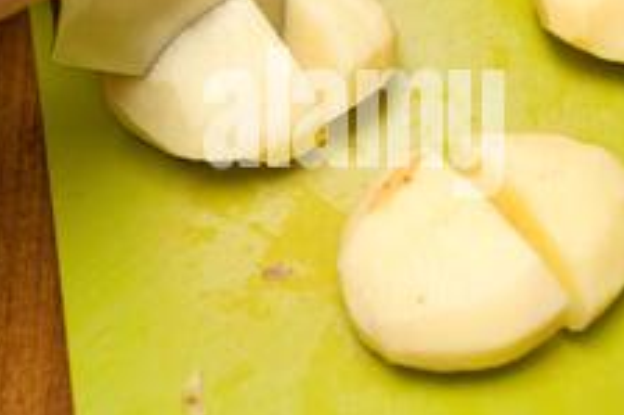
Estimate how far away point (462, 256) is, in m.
0.410
